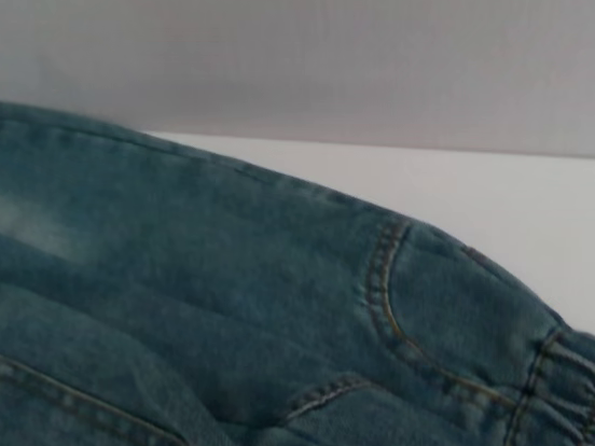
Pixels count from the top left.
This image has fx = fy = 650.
### Report the depth value at the shorts seen at (210,296). (in centimeters)
36.5 cm.

### What is the distance between the shorts seen at (210,296) and the waist seen at (586,393), measured point to point, in centimeters?
19.4 cm.

### The spot at (547,356) — depth, in centimeters?
31.3 cm.

### Guess how far the spot at (503,379) is from the lens. (in centimeters)
31.5 cm.

### Compute the depth of the waist seen at (586,393) in camera coordinates. (in centimeters)
30.1 cm.

### Quick one: how much further out is the spot at (322,224) than the spot at (439,417), in centimeters?
6.6 cm.

